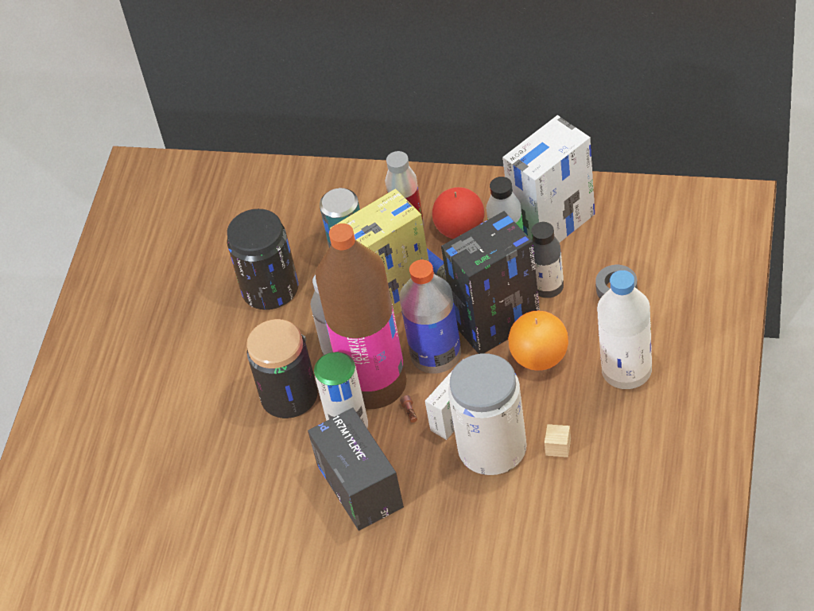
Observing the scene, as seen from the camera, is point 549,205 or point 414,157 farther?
point 414,157

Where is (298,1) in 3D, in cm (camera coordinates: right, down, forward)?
(-16.2, -45.2, 294.9)

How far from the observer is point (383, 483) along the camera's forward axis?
2471mm

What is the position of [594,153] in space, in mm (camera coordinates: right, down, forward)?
(294, -237, 3097)

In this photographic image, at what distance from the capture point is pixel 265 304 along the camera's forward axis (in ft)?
9.002

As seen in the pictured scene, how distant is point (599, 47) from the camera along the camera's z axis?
2.913 m

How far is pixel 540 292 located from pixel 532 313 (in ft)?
0.331

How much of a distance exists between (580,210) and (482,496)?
0.469m

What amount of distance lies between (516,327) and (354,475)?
0.311 m

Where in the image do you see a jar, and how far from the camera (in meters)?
(487,414), 2.440 meters

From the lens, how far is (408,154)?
317.6 cm

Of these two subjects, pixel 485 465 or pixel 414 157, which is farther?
pixel 414 157

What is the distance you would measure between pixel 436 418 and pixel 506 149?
27.43 inches

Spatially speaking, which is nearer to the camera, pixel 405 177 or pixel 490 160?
pixel 405 177

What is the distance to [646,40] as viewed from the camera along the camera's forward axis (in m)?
2.885

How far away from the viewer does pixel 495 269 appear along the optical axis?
8.392 ft

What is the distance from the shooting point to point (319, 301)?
8.508ft

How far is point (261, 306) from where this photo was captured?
108.24 inches
